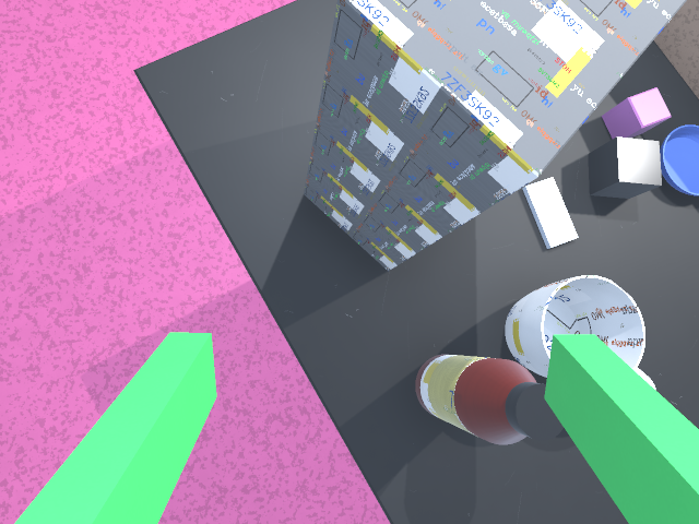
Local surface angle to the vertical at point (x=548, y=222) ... 90 degrees
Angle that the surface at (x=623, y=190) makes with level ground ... 90 degrees
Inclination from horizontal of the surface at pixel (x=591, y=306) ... 83 degrees
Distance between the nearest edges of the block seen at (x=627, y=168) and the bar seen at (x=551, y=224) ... 3.3 cm
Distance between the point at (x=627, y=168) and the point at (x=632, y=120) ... 5.4 cm
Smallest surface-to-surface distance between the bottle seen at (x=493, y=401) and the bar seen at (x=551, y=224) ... 13.3 cm
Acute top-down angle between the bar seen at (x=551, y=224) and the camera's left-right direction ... 70 degrees
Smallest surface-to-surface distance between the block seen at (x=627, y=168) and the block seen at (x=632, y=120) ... 1.3 cm
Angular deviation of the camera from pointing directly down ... 12 degrees
